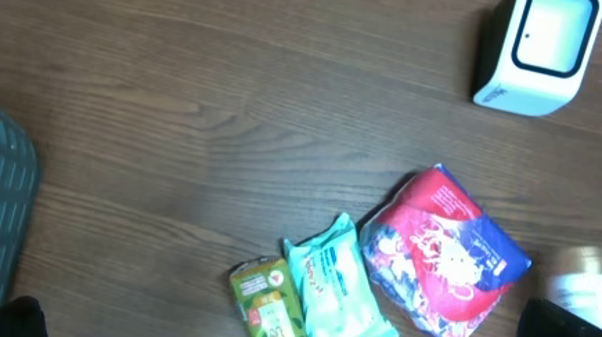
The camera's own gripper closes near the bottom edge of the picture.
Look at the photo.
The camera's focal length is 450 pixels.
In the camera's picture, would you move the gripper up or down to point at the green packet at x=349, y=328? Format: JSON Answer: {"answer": "down"}
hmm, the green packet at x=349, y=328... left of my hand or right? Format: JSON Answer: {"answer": "right"}
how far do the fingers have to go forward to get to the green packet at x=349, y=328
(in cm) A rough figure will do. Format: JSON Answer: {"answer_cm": 25}
